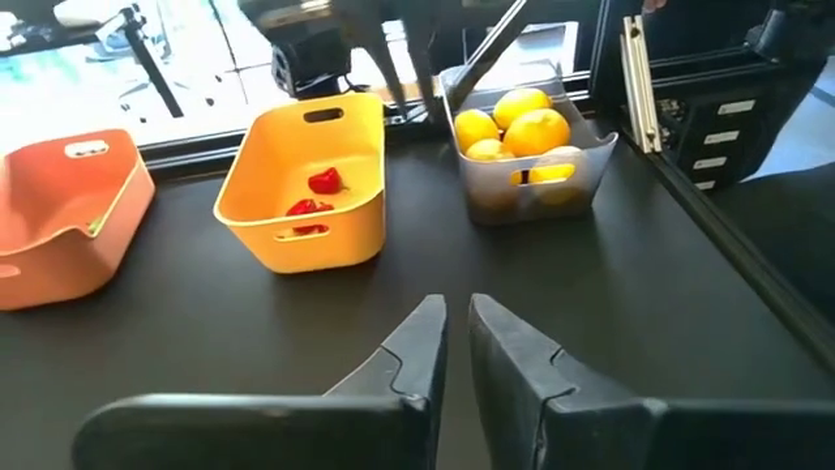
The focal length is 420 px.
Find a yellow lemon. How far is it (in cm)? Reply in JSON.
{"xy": [476, 128], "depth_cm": 44.2}
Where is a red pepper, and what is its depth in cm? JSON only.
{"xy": [326, 182], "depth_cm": 45.6}
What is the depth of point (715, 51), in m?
0.564
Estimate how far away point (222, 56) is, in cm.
248.5
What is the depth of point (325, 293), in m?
0.374
